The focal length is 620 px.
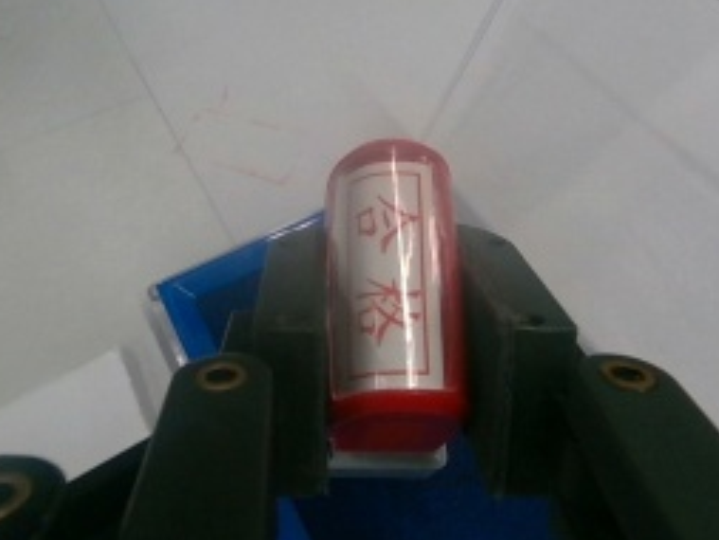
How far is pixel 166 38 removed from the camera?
24.3 cm

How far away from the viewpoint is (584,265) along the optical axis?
19.3 cm

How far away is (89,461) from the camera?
6.11 inches

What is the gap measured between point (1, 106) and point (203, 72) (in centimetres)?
7.6

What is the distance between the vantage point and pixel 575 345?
0.249 feet

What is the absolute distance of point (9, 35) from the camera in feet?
0.792

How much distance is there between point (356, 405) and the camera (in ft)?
0.275

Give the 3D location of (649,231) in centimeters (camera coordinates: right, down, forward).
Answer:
(9.2, -1.2, 20.0)

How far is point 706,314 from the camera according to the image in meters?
0.186

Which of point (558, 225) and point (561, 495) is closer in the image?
point (561, 495)

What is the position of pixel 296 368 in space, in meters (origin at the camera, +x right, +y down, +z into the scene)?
(-0.008, 0.012, 0.076)

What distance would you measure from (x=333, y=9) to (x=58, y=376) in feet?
0.584

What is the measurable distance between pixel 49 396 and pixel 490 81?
0.597ft

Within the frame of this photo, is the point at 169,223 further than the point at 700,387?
Yes

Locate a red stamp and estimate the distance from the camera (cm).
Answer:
(393, 294), 8.8 cm

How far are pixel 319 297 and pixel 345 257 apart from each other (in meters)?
0.011

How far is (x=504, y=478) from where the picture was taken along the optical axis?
0.080 metres
